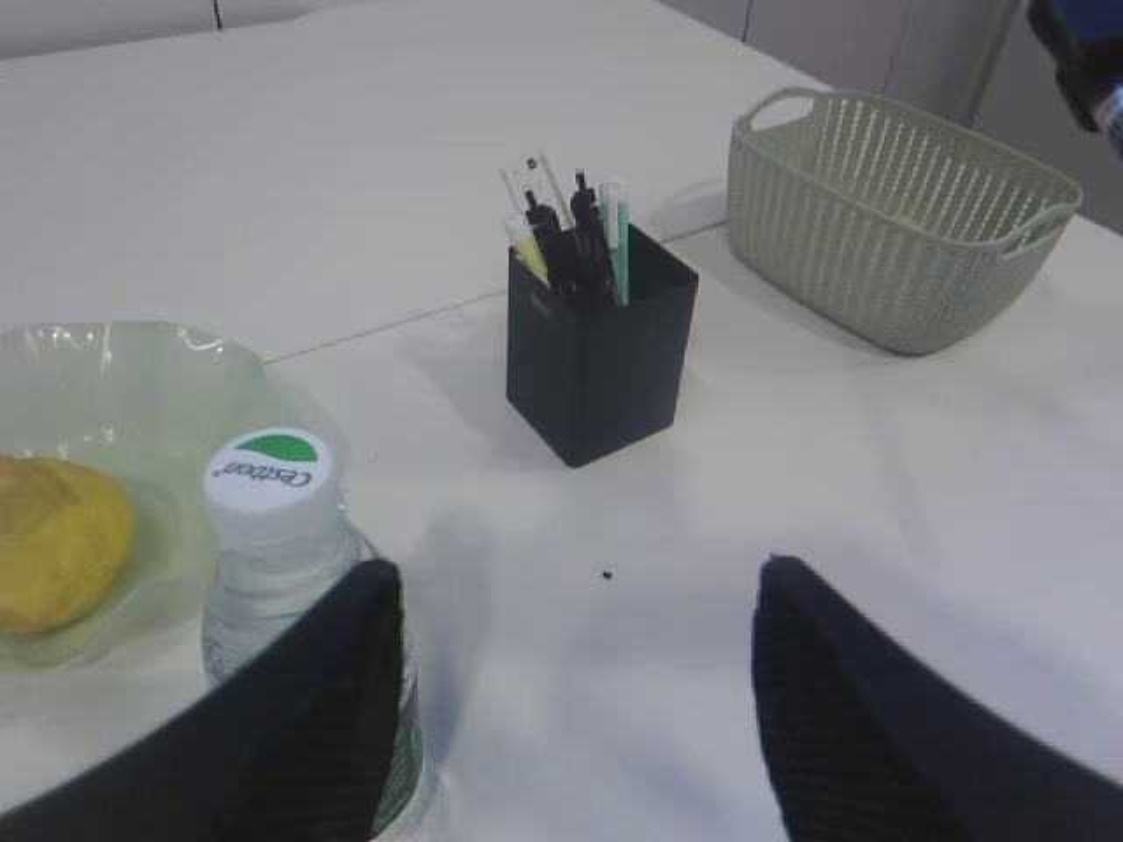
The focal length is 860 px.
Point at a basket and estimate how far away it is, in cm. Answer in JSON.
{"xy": [941, 218], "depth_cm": 64.7}
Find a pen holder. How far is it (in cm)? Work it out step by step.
Position in the image: (593, 376)
Edge pixels: (507, 346), (685, 346)
Apparent size = 685 − 507 = 178 px
True size ≈ 9.8 cm
Depth = focal length × true size ÷ apparent size = 860 × 9.8 ÷ 178 = 47.3 cm
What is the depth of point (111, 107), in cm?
78.6
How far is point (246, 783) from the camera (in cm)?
6.9
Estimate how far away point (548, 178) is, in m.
0.456
